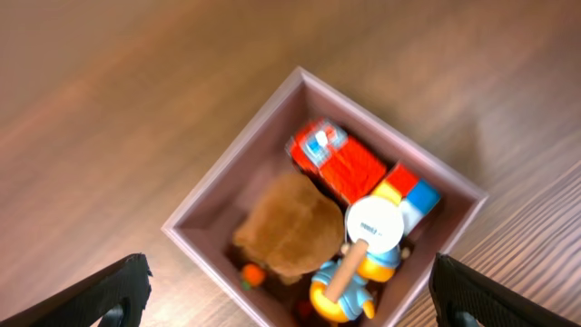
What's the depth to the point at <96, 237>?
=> 36.8cm
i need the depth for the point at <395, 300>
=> 25.3cm
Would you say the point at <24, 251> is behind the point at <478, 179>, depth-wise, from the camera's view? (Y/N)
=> Y
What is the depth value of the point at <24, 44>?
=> 46.1cm
